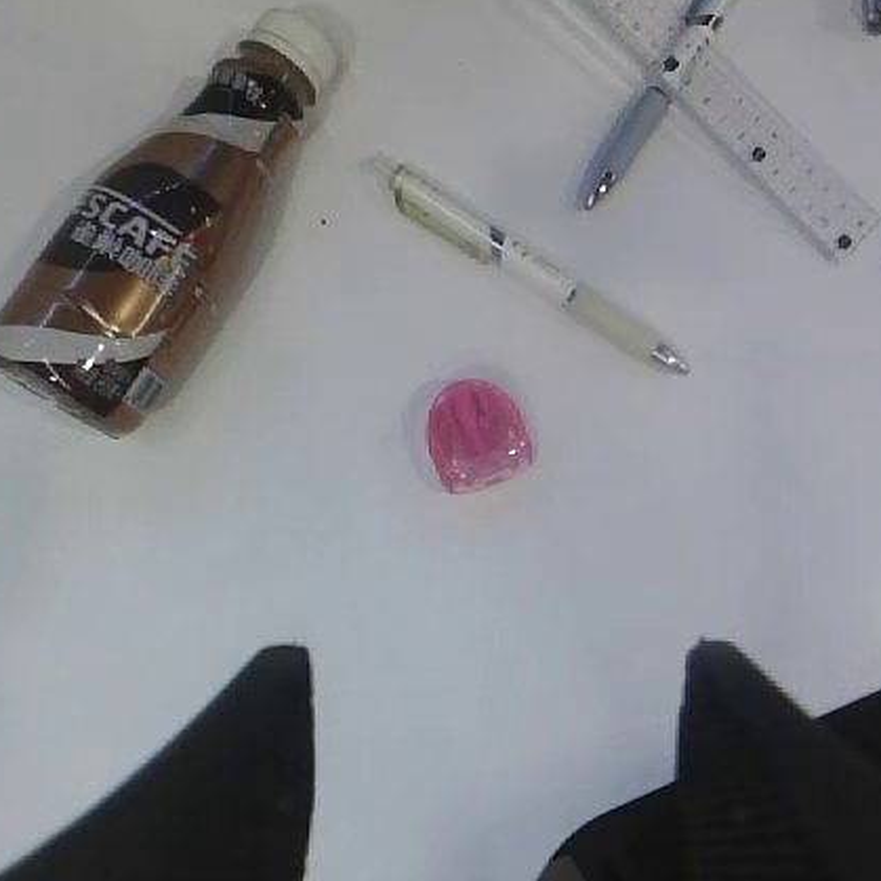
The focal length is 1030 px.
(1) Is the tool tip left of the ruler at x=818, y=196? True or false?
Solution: true
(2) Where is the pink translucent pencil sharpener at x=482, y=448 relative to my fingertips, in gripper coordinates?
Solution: Move 0.1 inches to the left, 2.7 inches down and 10.2 inches forward.
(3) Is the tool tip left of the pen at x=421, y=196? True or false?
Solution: false
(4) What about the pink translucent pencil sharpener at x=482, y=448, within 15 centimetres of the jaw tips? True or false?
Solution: false
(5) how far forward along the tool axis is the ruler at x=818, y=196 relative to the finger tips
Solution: 13.0 inches from the fingertips.
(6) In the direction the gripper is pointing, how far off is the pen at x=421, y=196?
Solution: Still 12.2 inches.
